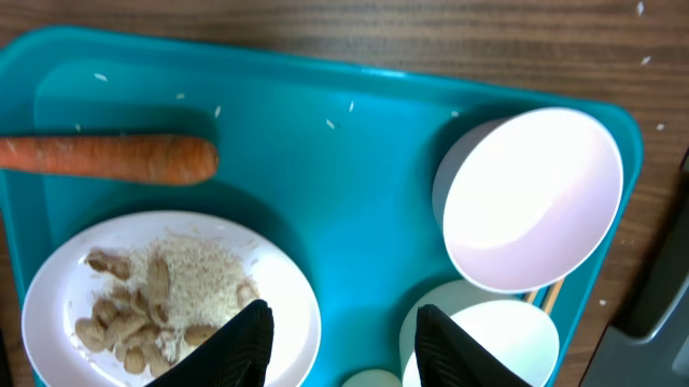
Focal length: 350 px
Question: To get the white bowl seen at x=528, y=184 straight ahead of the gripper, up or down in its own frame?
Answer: down

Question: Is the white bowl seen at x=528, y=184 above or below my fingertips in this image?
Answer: above

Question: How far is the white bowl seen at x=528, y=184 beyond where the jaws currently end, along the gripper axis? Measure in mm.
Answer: 161 millimetres

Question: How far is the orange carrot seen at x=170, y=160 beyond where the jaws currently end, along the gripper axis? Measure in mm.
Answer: 106 millimetres

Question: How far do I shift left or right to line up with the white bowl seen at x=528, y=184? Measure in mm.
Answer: right: 134 millimetres

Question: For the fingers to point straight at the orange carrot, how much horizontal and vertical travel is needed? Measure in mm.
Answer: left: 94 millimetres; up: 6 millimetres

